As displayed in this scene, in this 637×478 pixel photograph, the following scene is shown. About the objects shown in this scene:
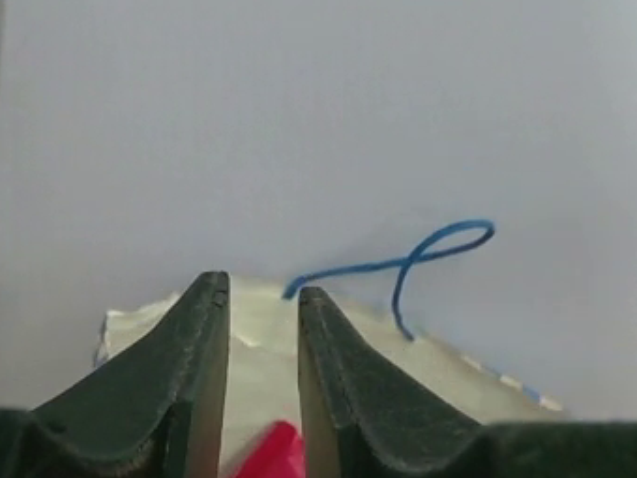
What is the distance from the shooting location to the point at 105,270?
413 mm

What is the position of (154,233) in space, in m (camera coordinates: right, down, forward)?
(-0.089, -0.003, 0.394)

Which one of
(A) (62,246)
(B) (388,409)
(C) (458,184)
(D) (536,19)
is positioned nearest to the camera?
(B) (388,409)

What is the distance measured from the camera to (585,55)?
0.32 metres

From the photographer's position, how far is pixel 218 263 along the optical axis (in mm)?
401

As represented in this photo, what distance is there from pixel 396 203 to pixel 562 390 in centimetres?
15.4

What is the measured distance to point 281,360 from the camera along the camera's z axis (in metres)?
0.44

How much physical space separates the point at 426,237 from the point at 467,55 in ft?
0.32

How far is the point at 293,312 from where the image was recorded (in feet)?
1.36

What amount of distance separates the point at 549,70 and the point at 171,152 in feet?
0.60

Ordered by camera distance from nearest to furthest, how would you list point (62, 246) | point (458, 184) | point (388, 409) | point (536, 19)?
point (388, 409) → point (536, 19) → point (458, 184) → point (62, 246)

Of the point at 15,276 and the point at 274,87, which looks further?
the point at 15,276

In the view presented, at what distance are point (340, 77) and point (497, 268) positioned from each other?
13.0cm

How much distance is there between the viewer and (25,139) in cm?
36.9

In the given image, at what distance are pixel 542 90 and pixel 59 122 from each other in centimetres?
23.2

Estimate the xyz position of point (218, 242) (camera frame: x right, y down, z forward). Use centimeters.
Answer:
(-5.4, 0.2, 39.2)

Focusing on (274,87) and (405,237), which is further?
(405,237)

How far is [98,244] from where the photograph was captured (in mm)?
403

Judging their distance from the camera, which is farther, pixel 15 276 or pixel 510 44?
pixel 15 276

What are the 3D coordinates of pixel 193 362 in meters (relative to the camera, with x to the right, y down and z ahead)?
(-0.017, 0.017, 0.099)

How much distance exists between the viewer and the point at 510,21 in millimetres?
310

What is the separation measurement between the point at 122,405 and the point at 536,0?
0.903ft

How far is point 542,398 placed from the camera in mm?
411
